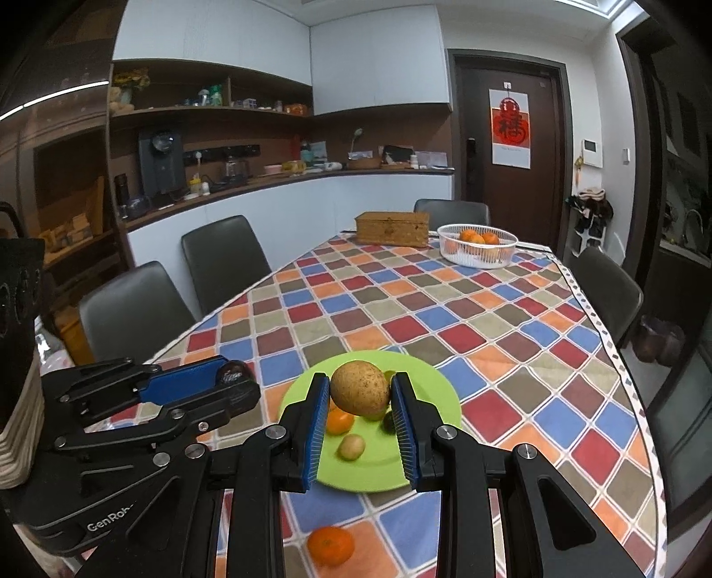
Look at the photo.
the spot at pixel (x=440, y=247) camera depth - 0.82 m
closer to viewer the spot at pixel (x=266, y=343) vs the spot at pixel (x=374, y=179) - the spot at pixel (x=266, y=343)
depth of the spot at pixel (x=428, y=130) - 1.71 m
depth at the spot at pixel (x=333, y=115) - 1.71 m
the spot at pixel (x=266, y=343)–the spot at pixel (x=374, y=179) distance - 1.68 m
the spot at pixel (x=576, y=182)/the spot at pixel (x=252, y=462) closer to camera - the spot at pixel (x=252, y=462)
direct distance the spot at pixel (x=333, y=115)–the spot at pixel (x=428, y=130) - 0.72 m
